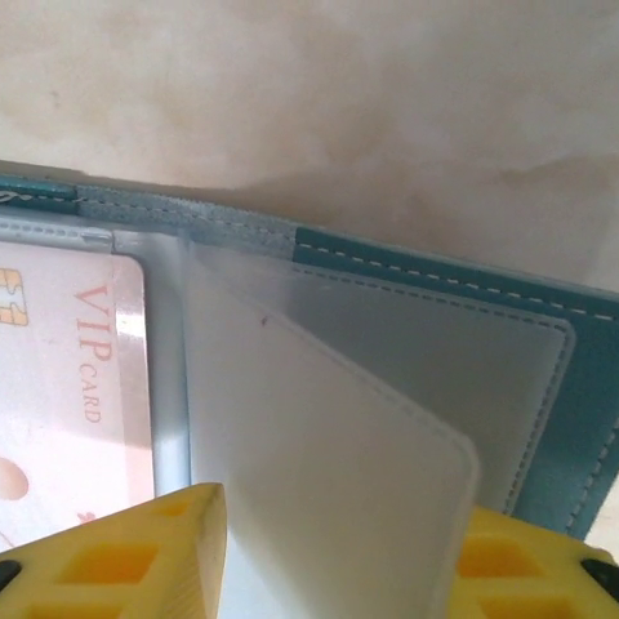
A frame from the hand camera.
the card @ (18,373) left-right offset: Left: 6 cm
